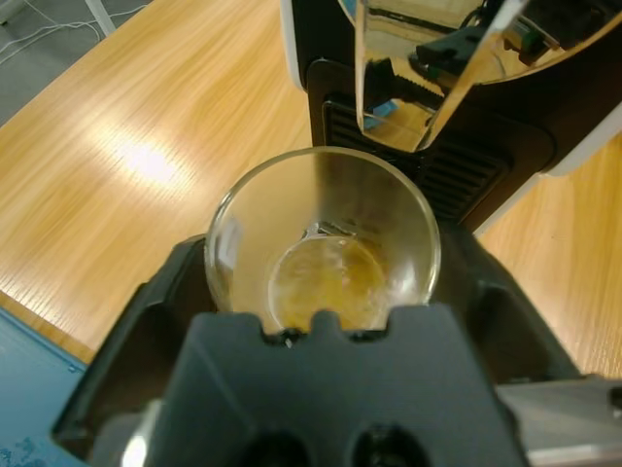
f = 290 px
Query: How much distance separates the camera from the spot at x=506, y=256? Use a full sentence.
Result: The spot at x=506, y=256 lies at roughly 20.1 centimeters from the camera.
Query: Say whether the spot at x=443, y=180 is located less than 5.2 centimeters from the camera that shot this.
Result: No
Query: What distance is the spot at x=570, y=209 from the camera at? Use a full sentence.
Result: Looking through the camera, the spot at x=570, y=209 is about 21.3 centimeters away.
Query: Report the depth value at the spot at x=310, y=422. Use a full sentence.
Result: The camera is separated from the spot at x=310, y=422 by 4.2 centimeters.
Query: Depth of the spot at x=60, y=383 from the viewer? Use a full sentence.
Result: The z-distance from the camera to the spot at x=60, y=383 is 17.2 centimeters.
